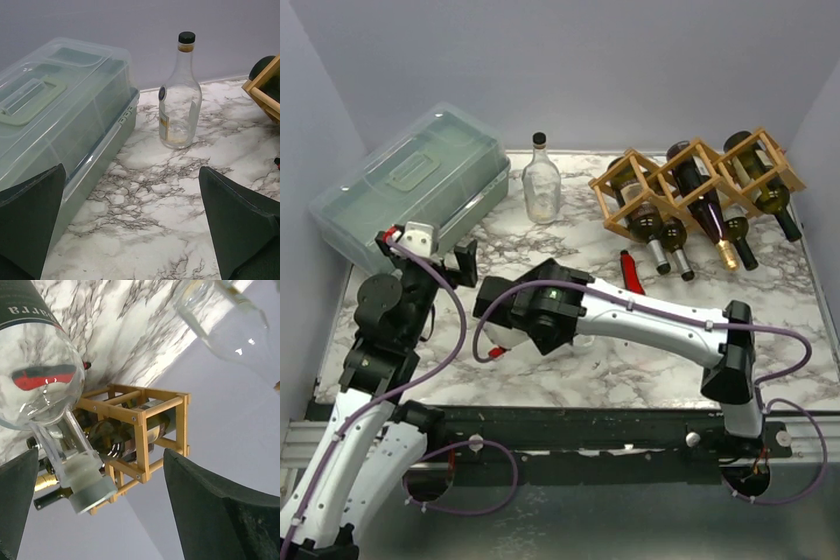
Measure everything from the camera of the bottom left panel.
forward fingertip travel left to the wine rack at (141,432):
0.136 meters
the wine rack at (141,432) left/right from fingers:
right: 0.054 meters
